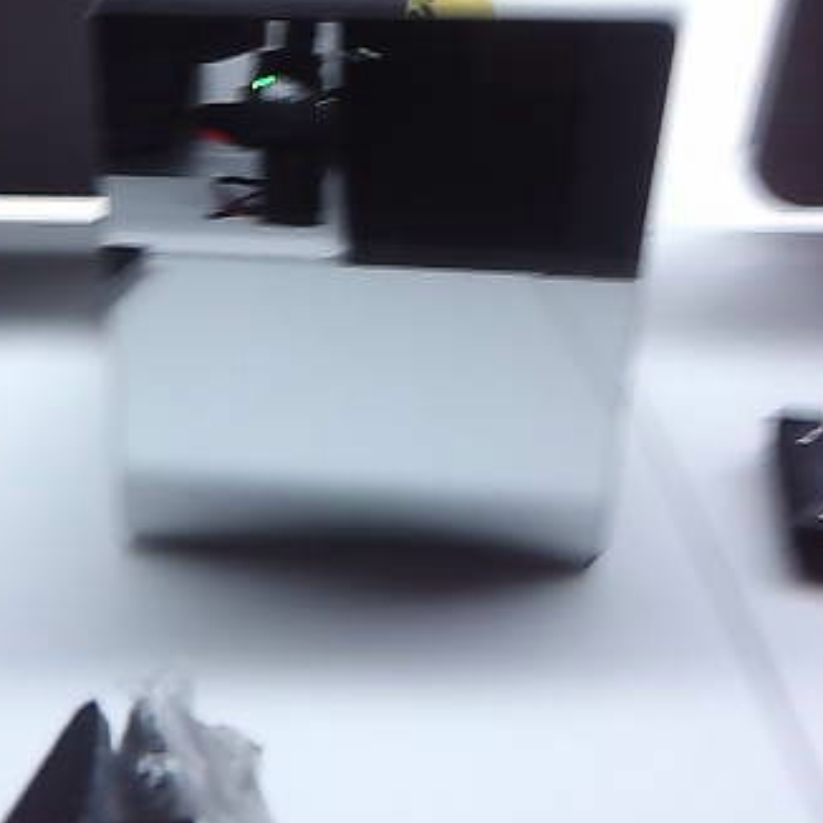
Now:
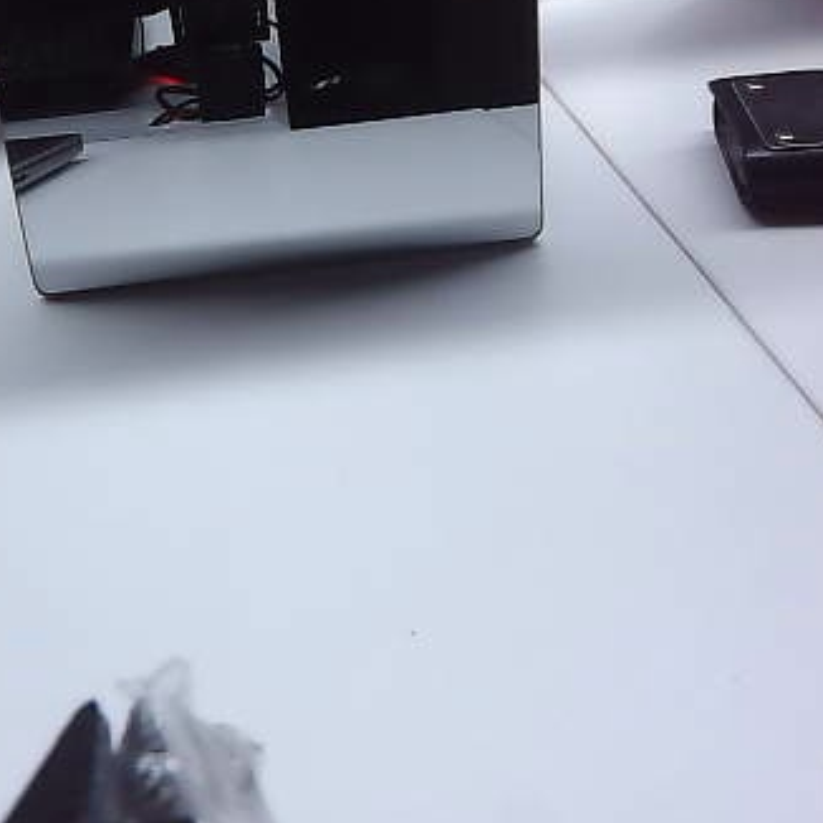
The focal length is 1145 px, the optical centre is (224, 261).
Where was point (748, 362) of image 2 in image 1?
[778, 763]
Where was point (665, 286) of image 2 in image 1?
[709, 648]
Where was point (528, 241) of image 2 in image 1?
[589, 562]
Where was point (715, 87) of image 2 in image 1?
[779, 418]
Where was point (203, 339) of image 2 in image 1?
[276, 627]
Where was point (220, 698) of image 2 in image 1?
out of view
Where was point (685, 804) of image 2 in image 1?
out of view
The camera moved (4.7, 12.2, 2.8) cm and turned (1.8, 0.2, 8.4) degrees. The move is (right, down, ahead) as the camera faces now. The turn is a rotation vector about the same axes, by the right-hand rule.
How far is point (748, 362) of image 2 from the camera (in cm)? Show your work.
Same point in image 1: (778, 763)
Lens distortion: small
Without the rotation = (778, 763) rotated by (-1.8, -0.2, -8.4) degrees = (851, 718)
Shift in y = 718 - 362 = 356 px
Pixels from centre = 718 - 261 = 457 px
Depth = (focal length * move down - pixels from centre * move ahead) / shift = (1145 * 12.2 - 457 * 2.8) / 356 = (13969 - 1279.6) / 356 = 12689.4 / 356 = 35.6 cm
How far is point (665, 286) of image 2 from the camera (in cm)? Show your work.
Same point in image 1: (709, 648)
Lens distortion: small
Without the rotation = (709, 648) rotated by (-1.8, -0.2, -8.4) degrees = (764, 612)
Shift in y = 612 - 286 = 326 px
Pixels from centre = 612 - 261 = 351 px
Depth = (focal length * move down - pixels from centre * move ahead) / shift = (1145 * 12.2 - 351 * 2.8) / 326 = (13969 - 982.8) / 326 = 12986.2 / 326 = 39.8 cm
